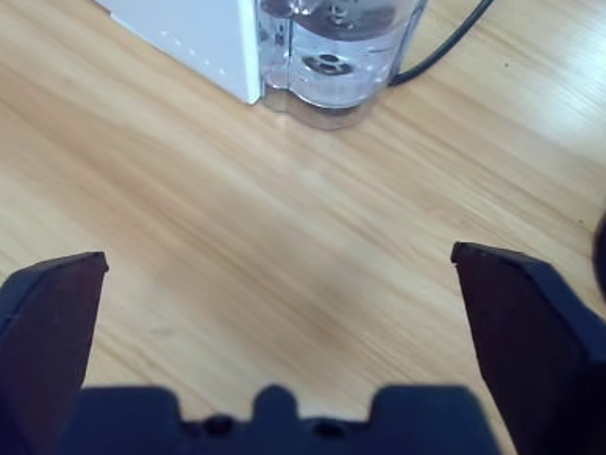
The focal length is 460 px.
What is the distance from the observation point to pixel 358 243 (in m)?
0.292

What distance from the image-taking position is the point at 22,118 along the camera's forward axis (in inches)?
12.15

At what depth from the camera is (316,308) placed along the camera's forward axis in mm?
277

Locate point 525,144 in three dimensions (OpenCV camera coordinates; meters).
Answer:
(0.145, -0.053, 0.321)

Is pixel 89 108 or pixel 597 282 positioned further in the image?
pixel 89 108

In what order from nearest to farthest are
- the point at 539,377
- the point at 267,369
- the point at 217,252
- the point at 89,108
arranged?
the point at 539,377 < the point at 267,369 < the point at 217,252 < the point at 89,108

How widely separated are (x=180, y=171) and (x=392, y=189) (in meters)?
0.137

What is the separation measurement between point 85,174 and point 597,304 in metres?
0.329

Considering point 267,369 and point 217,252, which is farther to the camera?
point 217,252

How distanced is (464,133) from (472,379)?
159 millimetres

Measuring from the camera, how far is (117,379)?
0.256m

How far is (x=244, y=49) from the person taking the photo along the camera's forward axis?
0.269m

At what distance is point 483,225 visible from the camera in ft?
0.986

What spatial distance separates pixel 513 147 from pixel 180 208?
8.66 inches

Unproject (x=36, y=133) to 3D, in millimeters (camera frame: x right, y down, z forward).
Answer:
(-177, -62, 305)

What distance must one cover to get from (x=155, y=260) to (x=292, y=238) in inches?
3.39

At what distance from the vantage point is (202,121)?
1.033ft

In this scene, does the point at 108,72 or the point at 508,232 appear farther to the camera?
the point at 108,72

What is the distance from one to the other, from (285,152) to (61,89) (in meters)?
0.159

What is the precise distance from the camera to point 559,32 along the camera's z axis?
35.2cm

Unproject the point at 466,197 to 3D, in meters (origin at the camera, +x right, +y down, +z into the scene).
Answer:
(0.104, -0.018, 0.307)

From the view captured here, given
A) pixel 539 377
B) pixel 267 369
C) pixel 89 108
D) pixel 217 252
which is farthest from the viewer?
pixel 89 108

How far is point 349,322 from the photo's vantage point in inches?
10.81
